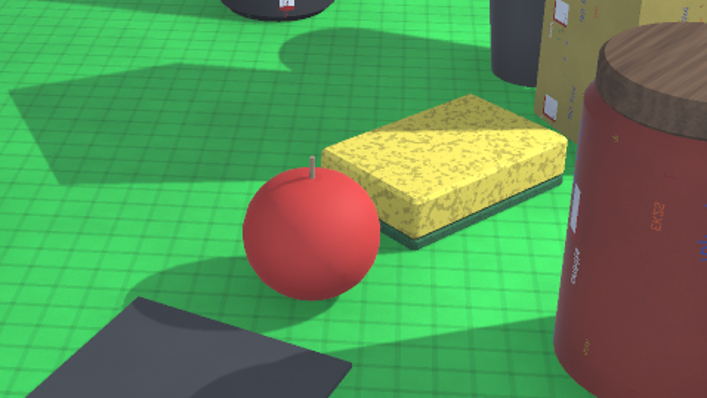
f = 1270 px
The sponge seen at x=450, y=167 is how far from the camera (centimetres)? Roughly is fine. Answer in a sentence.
That's 64 centimeters.
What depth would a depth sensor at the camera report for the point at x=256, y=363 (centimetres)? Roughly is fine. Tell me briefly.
About 54 centimeters.
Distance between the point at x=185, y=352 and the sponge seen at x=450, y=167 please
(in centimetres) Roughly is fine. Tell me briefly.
Close to 18 centimeters.
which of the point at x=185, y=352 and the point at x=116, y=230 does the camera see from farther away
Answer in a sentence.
The point at x=116, y=230 is further away.
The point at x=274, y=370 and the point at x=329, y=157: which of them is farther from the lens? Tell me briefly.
the point at x=329, y=157
